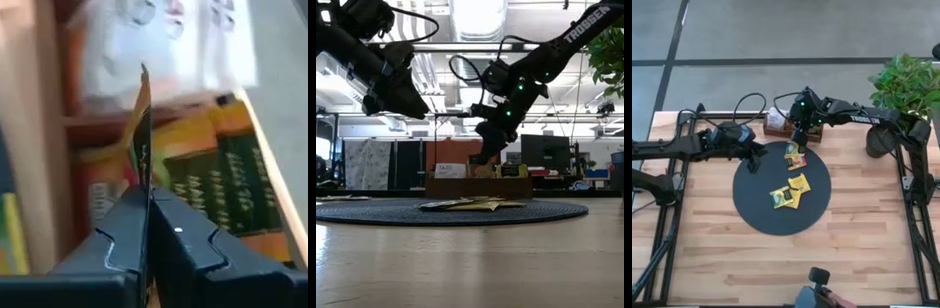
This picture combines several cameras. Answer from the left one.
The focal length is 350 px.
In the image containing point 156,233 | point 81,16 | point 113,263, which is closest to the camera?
point 113,263

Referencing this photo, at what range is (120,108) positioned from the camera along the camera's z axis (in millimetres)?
147

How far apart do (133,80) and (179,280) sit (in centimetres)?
8.5

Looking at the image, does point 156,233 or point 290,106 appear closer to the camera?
point 156,233

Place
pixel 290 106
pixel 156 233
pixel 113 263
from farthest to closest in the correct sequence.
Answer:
pixel 290 106
pixel 156 233
pixel 113 263

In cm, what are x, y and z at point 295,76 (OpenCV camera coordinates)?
(52.3, -28.8, 134.3)

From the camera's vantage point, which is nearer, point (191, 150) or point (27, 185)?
point (191, 150)

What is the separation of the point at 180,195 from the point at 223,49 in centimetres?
6.1

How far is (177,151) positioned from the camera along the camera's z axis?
149 millimetres

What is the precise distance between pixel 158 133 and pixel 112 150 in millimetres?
24

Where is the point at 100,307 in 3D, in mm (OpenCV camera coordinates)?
(-5, 15, 34)

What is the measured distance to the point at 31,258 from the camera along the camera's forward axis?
0.560 ft

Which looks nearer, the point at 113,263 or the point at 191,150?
the point at 113,263

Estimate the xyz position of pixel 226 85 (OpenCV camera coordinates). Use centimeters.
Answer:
(2.7, -2.6, 13.5)

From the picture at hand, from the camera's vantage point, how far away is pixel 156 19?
0.136 metres

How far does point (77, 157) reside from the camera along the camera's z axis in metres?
0.162

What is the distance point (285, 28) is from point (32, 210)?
4.717 feet

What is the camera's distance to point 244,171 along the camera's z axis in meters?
0.144

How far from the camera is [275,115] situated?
4.159 ft

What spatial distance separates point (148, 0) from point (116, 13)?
18 mm

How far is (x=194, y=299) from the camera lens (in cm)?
6.7

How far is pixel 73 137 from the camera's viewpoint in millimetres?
155

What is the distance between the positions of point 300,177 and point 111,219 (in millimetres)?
1262
